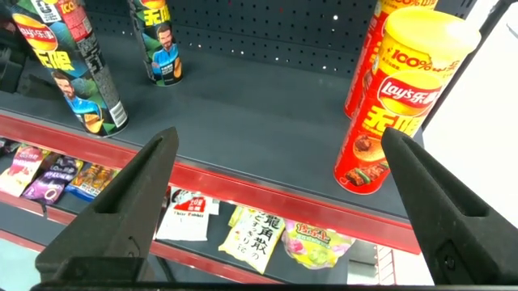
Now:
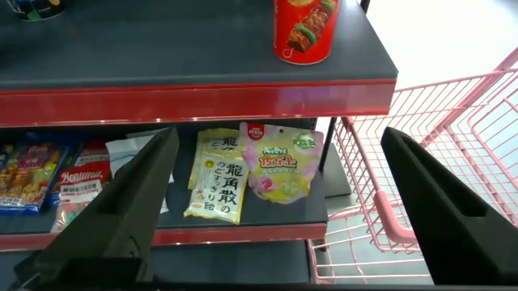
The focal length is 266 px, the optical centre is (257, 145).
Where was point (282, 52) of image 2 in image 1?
[340, 178]
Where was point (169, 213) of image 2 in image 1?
[207, 243]
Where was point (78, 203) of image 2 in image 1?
hidden
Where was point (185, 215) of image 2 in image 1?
[219, 249]
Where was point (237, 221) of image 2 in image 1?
[262, 270]
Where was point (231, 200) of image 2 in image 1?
[262, 249]
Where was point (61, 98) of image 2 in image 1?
hidden
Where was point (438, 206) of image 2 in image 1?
on the gripper
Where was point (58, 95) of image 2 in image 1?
hidden
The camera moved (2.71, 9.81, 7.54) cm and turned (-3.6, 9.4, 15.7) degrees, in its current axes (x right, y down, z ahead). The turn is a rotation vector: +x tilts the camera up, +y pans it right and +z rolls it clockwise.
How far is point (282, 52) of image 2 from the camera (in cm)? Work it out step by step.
In image 1: (340, 178)
Lens distortion: small
Without the rotation = (340, 178) rotated by (3.6, -9.4, -15.7) degrees = (298, 144)
Shift in y = 144 - 52 = 92 px
Pixels from centre = 144 - 145 = -1 px
Depth = (focal length * move down - pixels from centre * move ahead) / shift = (266 * 9.81 - (-1) * 7.54) / 92 = (2609.46 - (-7.54)) / 92 = 2617 / 92 = 28.4 cm
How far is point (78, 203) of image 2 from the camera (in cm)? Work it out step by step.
In image 1: hidden, so can't triangulate
Depth: about 62.5 cm
